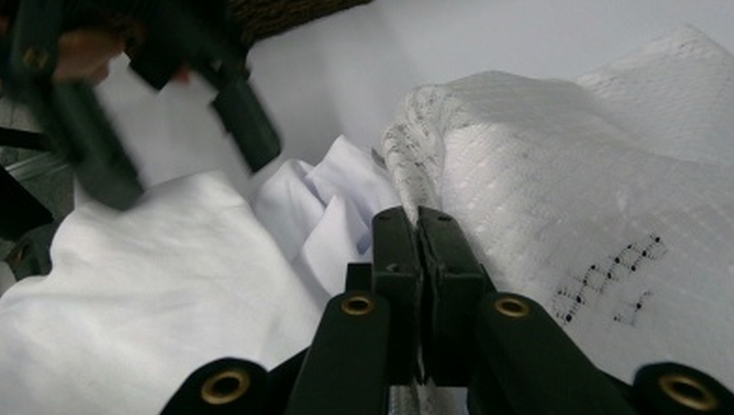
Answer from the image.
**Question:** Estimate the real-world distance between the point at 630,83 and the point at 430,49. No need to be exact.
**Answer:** 13 centimetres

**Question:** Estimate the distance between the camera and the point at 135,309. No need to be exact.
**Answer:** 20 centimetres

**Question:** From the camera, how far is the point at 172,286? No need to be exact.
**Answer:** 20 centimetres

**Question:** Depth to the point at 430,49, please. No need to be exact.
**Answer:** 30 centimetres

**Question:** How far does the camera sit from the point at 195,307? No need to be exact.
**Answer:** 20 centimetres

